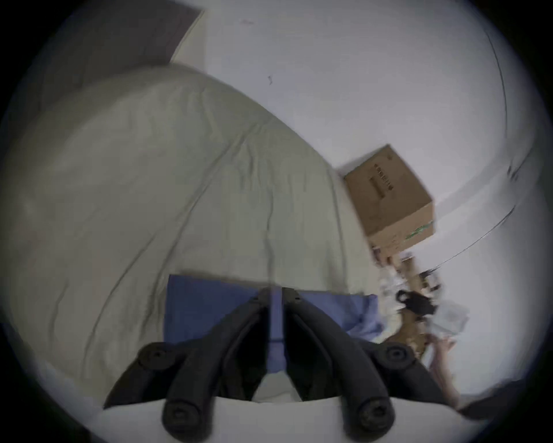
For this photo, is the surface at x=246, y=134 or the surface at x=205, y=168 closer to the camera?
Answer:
The surface at x=205, y=168
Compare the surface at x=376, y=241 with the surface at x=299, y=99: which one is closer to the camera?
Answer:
The surface at x=299, y=99
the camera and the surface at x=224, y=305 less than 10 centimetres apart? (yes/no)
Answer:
No
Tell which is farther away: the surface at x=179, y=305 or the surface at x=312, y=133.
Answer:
The surface at x=312, y=133
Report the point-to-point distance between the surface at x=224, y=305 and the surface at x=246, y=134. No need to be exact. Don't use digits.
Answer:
Forty-eight centimetres
